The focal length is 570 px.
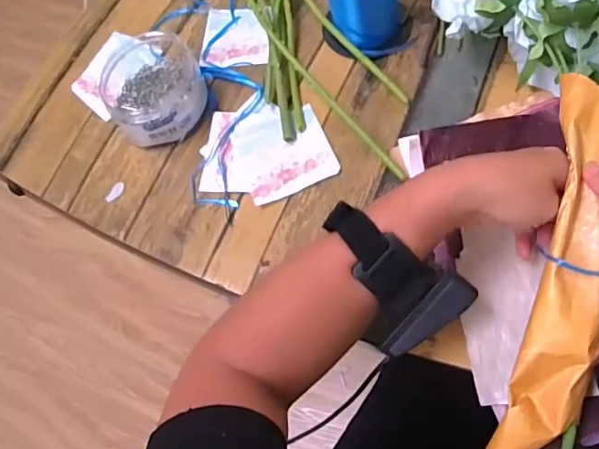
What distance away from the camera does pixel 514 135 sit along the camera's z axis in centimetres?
43.6

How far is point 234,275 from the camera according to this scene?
450mm

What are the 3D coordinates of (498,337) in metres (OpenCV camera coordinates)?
(0.135, 0.083, 0.377)

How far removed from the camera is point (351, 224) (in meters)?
0.334

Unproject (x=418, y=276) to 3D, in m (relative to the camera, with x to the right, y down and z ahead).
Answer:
(0.072, 0.033, 0.345)

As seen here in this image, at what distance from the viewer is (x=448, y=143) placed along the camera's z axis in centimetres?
43.4

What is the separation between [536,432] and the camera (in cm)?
31.6

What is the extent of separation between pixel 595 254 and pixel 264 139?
29.6cm

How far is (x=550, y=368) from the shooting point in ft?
1.060

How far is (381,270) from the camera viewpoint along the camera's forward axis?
0.331 meters

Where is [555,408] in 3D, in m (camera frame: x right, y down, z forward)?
(0.149, 0.123, 0.317)

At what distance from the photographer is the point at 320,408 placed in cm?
108.8

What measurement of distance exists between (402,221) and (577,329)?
127 millimetres

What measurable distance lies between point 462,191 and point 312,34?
290 mm

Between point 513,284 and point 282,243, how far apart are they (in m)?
0.182

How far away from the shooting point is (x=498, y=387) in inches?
14.52
